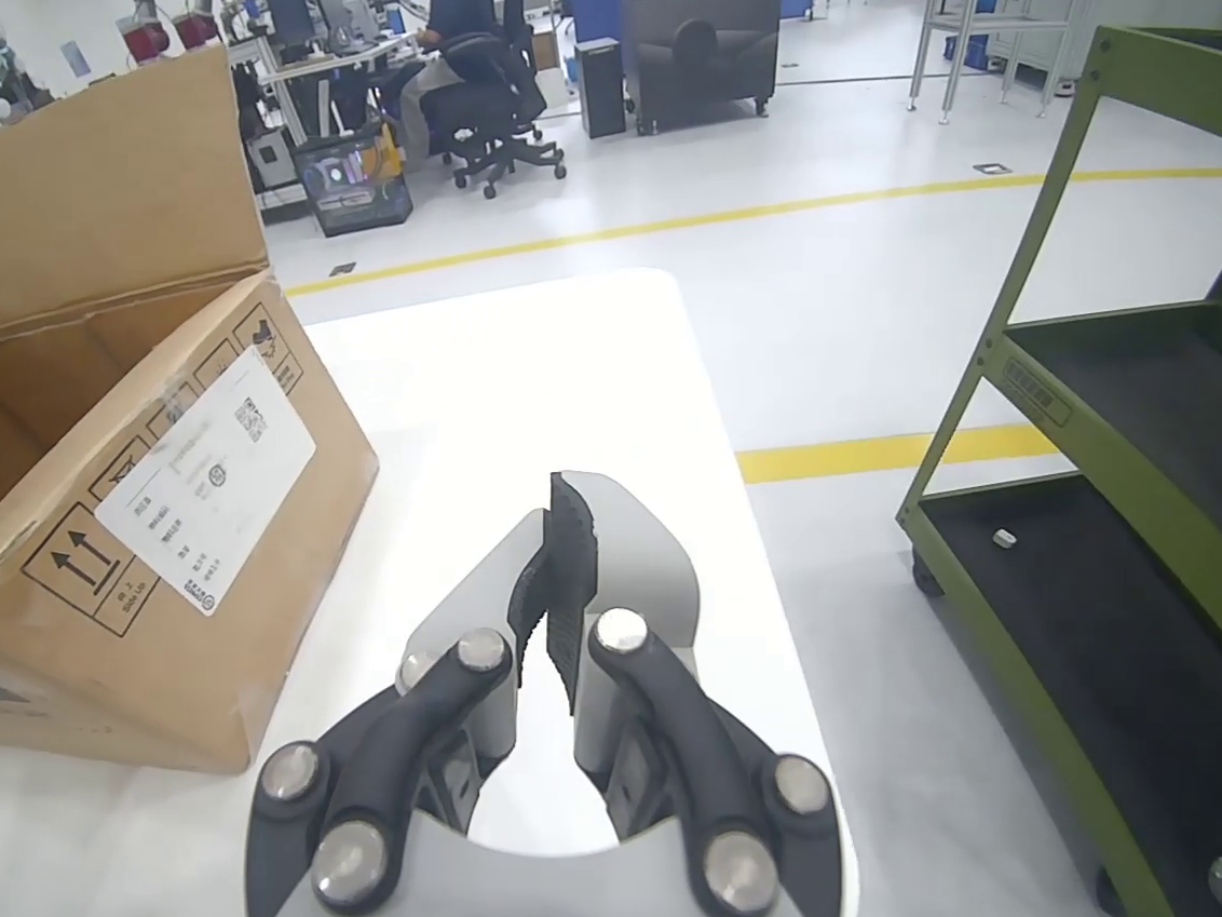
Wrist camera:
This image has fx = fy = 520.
* **breadth of the white shipping label:** 70 mm.
* **farther from camera (the white table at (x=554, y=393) vs the brown cardboard box):** The white table.
* **sensor-to-white shipping label distance:** 248 mm.
